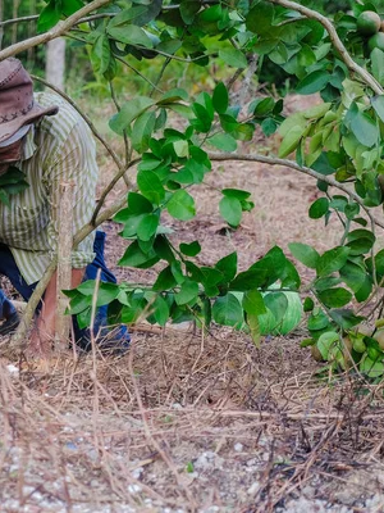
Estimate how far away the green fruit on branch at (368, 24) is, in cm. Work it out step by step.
Edge pixels: (368, 10), (368, 36)
True size ≈ 7.3 cm
Size in pixels = 36 − 10 = 26 px
Focal length ≈ 960 px
Depth = focal length × true size ÷ size in pixels = 960 × 7.3 ÷ 26 = 269.5 cm
